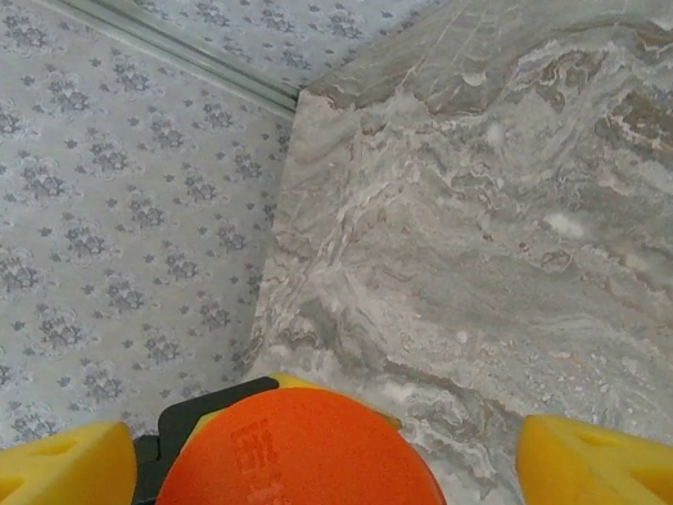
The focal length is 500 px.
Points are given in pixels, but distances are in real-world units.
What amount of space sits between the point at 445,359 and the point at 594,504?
13.69 inches

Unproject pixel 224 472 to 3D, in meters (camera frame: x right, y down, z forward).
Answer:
(-0.019, 0.037, 0.084)

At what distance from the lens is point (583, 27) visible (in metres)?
0.385

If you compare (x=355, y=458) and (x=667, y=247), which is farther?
(x=667, y=247)

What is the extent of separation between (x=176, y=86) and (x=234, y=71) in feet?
0.299

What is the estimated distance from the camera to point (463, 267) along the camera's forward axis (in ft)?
1.378

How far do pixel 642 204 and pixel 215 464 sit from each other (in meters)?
0.322

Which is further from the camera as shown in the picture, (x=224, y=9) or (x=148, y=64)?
(x=148, y=64)

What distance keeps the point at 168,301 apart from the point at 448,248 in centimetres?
42.1

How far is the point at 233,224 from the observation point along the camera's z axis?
2.468ft

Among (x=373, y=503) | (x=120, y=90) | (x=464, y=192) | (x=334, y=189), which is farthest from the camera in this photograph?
(x=120, y=90)

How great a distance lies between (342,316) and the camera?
0.533 m

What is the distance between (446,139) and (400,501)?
0.432m

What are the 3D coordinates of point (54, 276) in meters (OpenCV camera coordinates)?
(-0.349, 0.030, 0.606)

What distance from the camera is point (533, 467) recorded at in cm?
8.9

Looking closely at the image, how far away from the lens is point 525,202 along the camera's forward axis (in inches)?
15.23

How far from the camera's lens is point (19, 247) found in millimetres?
586

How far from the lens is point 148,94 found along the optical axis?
68.6 centimetres

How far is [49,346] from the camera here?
0.598m

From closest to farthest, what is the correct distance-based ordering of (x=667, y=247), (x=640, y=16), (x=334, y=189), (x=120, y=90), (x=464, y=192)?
(x=667, y=247), (x=640, y=16), (x=464, y=192), (x=334, y=189), (x=120, y=90)

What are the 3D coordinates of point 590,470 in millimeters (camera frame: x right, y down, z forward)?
(36, 31, 71)

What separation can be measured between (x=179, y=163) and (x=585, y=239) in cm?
54.9

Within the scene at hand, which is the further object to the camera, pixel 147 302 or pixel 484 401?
pixel 147 302
